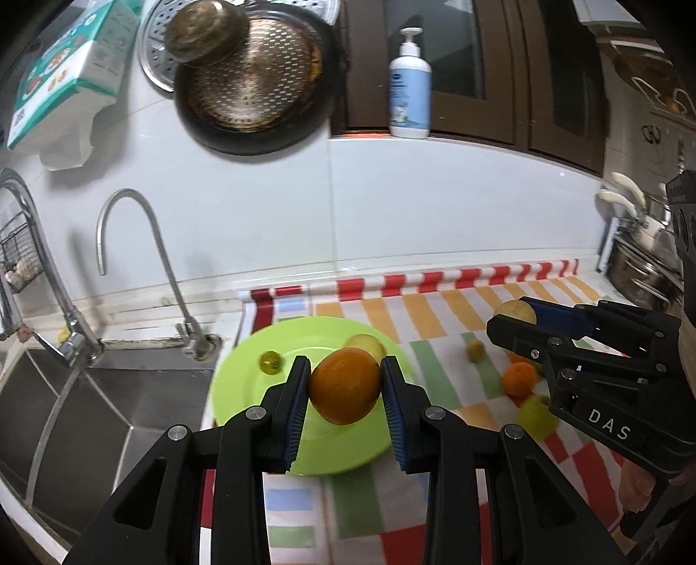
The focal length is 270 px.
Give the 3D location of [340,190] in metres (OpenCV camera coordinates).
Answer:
(-0.006, -0.147, 0.354)

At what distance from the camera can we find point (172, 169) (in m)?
0.29

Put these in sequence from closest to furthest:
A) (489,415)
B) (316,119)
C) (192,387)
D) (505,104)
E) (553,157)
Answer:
(489,415) → (316,119) → (192,387) → (505,104) → (553,157)

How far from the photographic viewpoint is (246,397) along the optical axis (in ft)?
0.86

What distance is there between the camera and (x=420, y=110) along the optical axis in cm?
30.5

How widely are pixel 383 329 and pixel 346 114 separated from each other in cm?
33.6

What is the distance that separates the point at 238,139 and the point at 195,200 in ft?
0.39

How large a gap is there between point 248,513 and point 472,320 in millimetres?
393

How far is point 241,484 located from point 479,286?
19.13 inches

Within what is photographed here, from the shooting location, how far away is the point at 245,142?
276 mm

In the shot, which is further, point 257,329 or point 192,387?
point 257,329

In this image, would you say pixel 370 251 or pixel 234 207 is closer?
pixel 234 207

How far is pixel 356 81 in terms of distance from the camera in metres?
0.32

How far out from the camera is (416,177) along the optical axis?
35.4cm

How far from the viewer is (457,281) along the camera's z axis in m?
0.44

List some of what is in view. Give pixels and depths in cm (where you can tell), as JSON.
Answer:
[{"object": "green plate", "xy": [244, 391], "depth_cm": 26.5}, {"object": "sink", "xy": [109, 409]}]

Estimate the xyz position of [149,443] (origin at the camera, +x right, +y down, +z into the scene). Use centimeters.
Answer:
(-24.1, 18.3, 22.6)

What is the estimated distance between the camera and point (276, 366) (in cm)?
29.0
